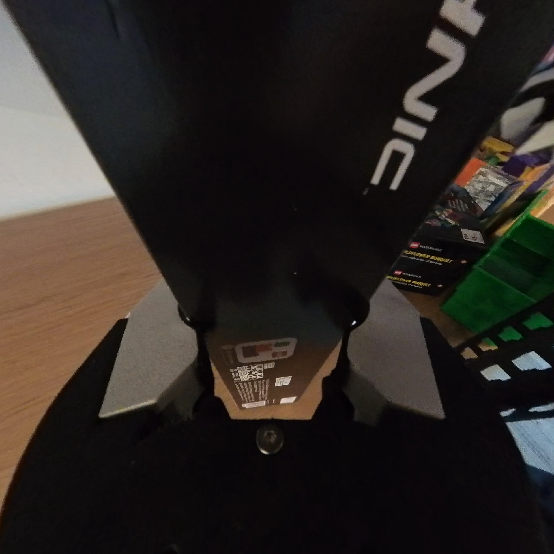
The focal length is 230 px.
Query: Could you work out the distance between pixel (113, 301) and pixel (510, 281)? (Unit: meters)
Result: 0.657m.
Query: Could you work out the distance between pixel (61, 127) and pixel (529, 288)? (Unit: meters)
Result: 0.850m.
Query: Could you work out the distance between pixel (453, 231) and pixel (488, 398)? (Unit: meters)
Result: 0.310m.
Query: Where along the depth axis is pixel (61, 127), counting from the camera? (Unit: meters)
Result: 0.407m.
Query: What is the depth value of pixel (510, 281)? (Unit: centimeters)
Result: 40.2cm.
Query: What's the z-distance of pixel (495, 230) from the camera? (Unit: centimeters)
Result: 46.2cm.
